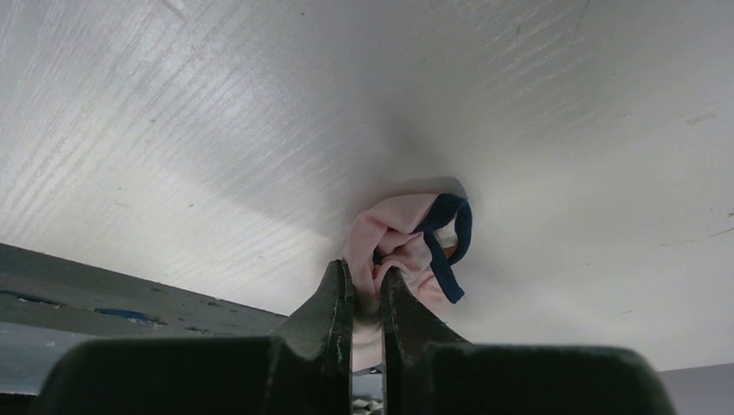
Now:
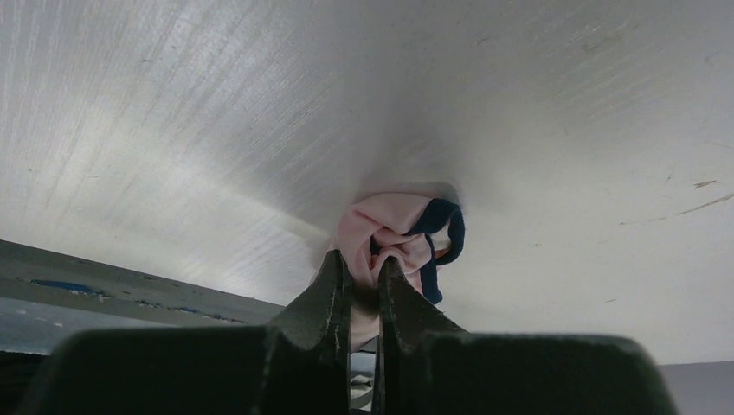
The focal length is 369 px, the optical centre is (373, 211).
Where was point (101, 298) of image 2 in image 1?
[151, 326]
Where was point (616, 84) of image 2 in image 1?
[693, 148]
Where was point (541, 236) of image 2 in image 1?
[592, 260]
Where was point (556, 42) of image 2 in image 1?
[663, 121]
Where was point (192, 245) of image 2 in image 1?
[285, 272]
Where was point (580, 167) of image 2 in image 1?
[645, 205]
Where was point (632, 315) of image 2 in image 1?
[636, 329]
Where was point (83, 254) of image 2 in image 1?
[170, 282]
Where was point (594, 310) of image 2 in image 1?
[606, 326]
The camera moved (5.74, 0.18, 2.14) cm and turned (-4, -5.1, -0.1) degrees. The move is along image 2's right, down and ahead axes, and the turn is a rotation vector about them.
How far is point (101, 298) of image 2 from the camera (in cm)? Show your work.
Match in image 1: (151, 326)
Lens distortion: small
Without the rotation = (151, 326) rotated by (4, 5.1, 0.1) degrees = (197, 293)
Shift in x = 197 - 101 = 96 px
Pixels from centre = 197 - 373 = -176 px
Depth = (focal length * move right - pixels from centre * move ahead) / shift = (369 * 5.74 - (-176) * 2.14) / 96 = (2118.06 - (-376.64)) / 96 = 2494.7 / 96 = 26.0 cm
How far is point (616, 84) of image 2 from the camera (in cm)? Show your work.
Match in image 1: (693, 148)
Lens distortion: small
Without the rotation = (693, 148) rotated by (4, 5.1, 0.1) degrees = (761, 115)
Shift in x = 761 - 616 = 145 px
Pixels from centre = 761 - 373 = 388 px
Depth = (focal length * move right - pixels from centre * move ahead) / shift = (369 * 5.74 - 388 * 2.14) / 145 = (2118.06 - 830.32) / 145 = 1287.74 / 145 = 8.9 cm
